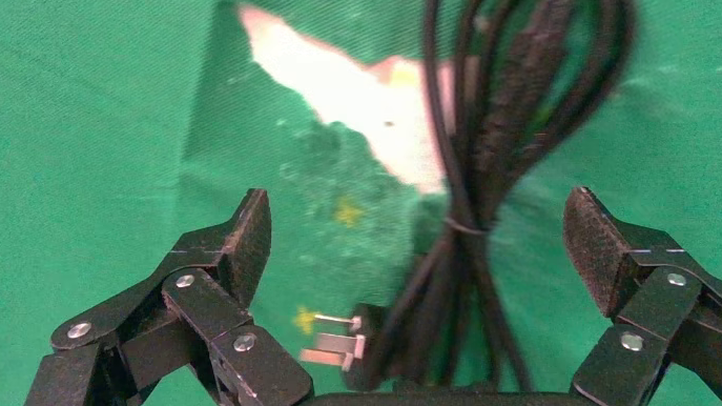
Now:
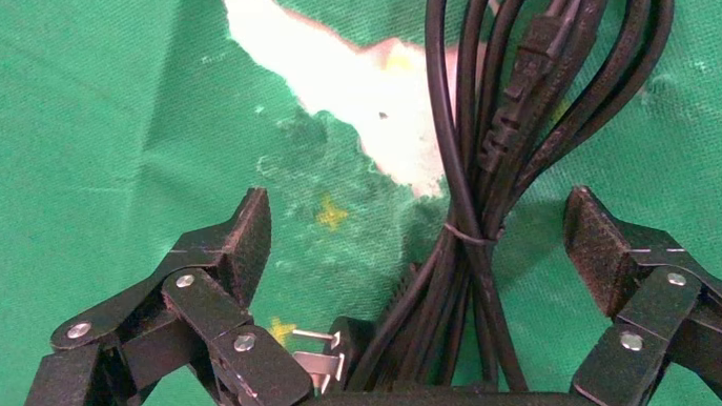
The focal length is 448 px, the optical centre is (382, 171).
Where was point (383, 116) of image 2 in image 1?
[389, 124]
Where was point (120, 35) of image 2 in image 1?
[158, 62]
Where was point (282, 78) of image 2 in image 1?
[299, 94]
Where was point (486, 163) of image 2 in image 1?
[478, 163]
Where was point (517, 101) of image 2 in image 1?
[504, 108]
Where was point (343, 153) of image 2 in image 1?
[355, 158]
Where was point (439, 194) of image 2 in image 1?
[442, 191]
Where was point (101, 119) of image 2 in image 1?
[143, 135]
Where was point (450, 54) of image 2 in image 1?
[444, 67]
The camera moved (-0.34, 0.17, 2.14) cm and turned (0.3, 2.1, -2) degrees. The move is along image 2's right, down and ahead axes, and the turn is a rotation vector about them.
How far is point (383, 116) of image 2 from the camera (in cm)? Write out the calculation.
Same point in image 1: (389, 124)
Lens distortion: small
Without the rotation = (389, 124) rotated by (-0.3, -2.1, 2) degrees = (374, 126)
Shift in y = 126 − 116 = 10 px
Pixels from centre = 126 − 171 = -45 px
Depth = (focal length × move down − pixels from centre × move ahead) ÷ shift = (448 × 0.17 − (-45) × 2.14) ÷ 10 = (76.16 − (-96.3)) ÷ 10 = 172.46 ÷ 10 = 17.2 cm
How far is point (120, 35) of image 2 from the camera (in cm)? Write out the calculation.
Same point in image 1: (158, 62)
Lens distortion: small
Without the rotation = (158, 62) rotated by (-0.3, -2.1, 2) degrees = (141, 54)
Shift in x = 141 − 120 = 21 px
Pixels from centre = 141 − 382 = -241 px
Depth = (focal length × move right − pixels from centre × move ahead) ÷ shift = (448 × (-0.34) − (-241) × 2.14) ÷ 21 = (-152.32 − (-515.74)) ÷ 21 = 363.42 ÷ 21 = 17.3 cm
